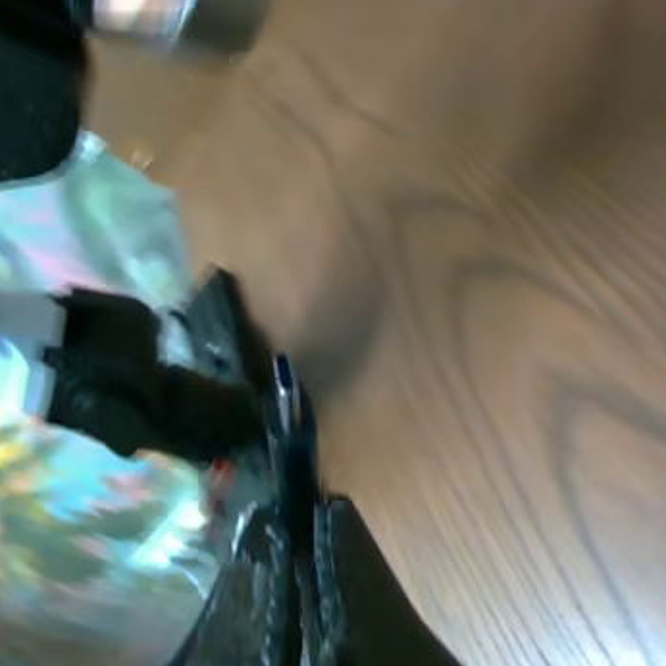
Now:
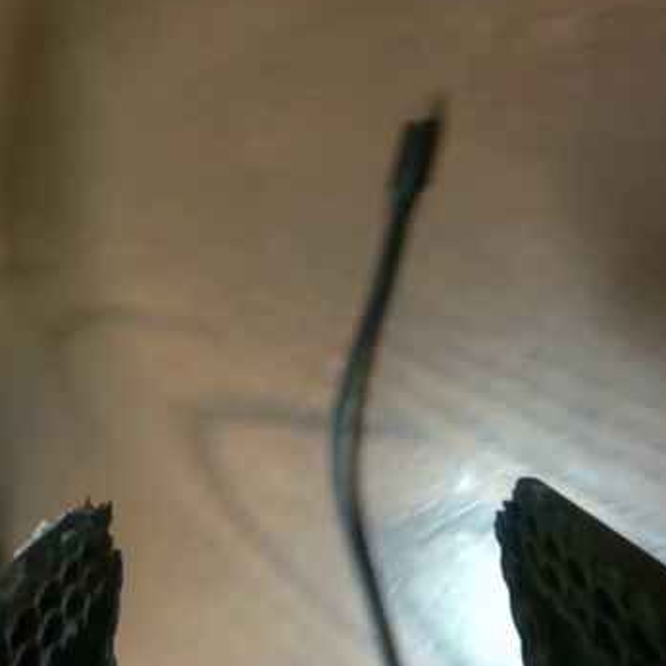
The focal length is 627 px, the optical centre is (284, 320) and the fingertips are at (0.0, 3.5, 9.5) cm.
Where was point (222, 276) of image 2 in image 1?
[660, 292]
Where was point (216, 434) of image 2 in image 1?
[580, 411]
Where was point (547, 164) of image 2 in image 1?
out of view
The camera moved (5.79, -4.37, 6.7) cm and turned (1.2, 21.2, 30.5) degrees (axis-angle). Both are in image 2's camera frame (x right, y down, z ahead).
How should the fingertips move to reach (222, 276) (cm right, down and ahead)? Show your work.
Match in image 1: (660, 292)
Lens distortion: small
Without the rotation = (660, 292) rotated by (-1.2, -21.2, -30.5) degrees = (348, 200)
Shift in x = 348 - 222 = 126 px
Pixels from centre = 348 - 284 = 64 px
Depth = (focal length × move right - pixels from centre × move ahead) / shift = (627 × 5.79 - 64 × 6.7) / 126 = (3630.33 - 428.8) / 126 = 3201.53 / 126 = 25.4 cm
Right of the camera = (x - centre x) × depth / focal length = (222 - 284) × 25.4 / 627 = -2.5 cm
Down from the camera = (y - centre y) × depth / focal length = (276 - 320) × 25.4 / 627 = -1.8 cm
Offset = (right, down, depth) - fingertips = (-2.5, -1.8, 25.4) - (0.0, 3.5, 9.5) = (-2.5, -5.3, 15.9) cm
Between the fingers? no
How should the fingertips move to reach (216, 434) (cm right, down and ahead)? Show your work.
Match in image 1: (580, 411)
Lens distortion: small
Without the rotation = (580, 411) rotated by (-1.2, -21.2, -30.5) degrees = (346, 324)
Shift in x = 346 - 216 = 130 px
Pixels from centre = 346 - 284 = 62 px
Depth = (focal length × move right - pixels from centre × move ahead) / shift = (627 × 5.79 - 62 × 6.7) / 130 = (3630.33 - 415.4) / 130 = 3214.93 / 130 = 24.7 cm
Right of the camera = (x - centre x) × depth / focal length = (216 - 284) × 24.7 / 627 = -2.7 cm
Down from the camera = (y - centre y) × depth / focal length = (434 - 320) × 24.7 / 627 = 4.5 cm
Offset = (right, down, depth) - fingertips = (-2.7, 4.5, 24.7) - (0.0, 3.5, 9.5) = (-2.7, 1.0, 15.2) cm
Between the fingers? no
